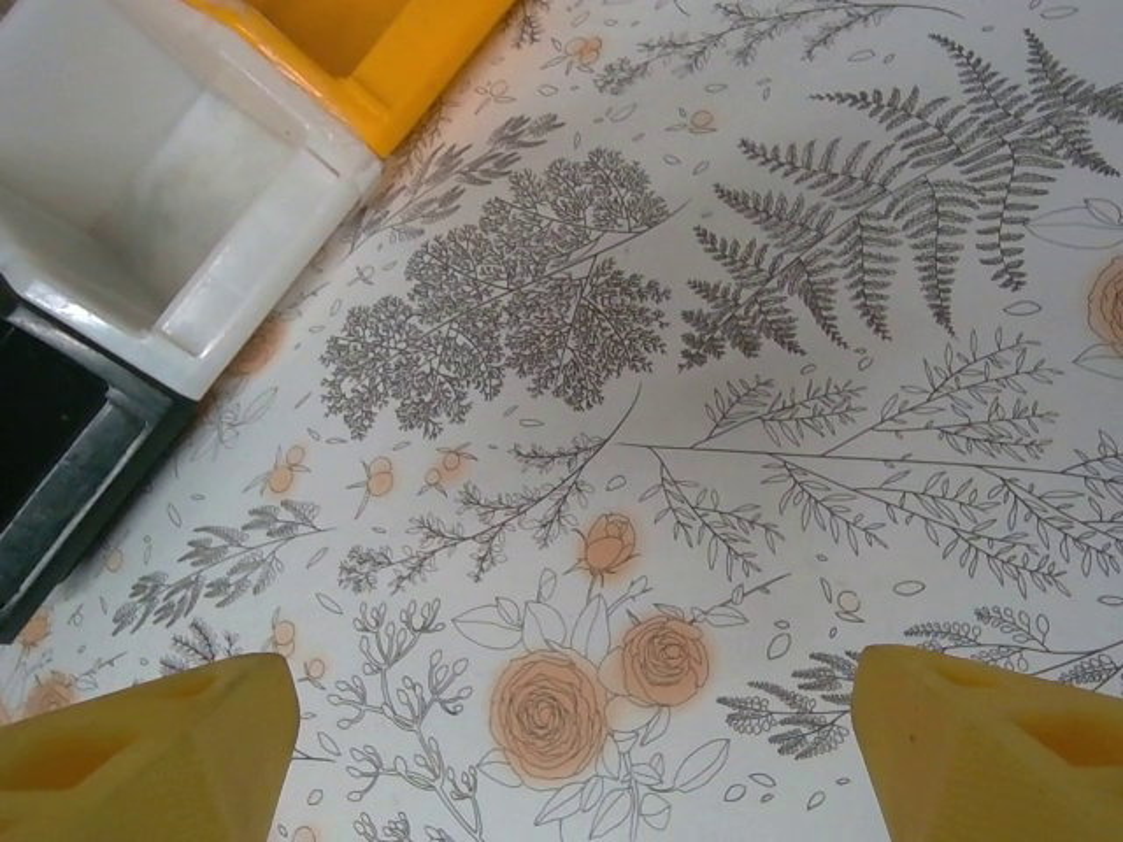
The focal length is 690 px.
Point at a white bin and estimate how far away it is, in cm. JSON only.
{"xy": [178, 179], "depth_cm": 34.9}
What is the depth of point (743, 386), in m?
0.224
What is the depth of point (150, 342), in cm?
25.5
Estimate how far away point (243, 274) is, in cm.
26.3
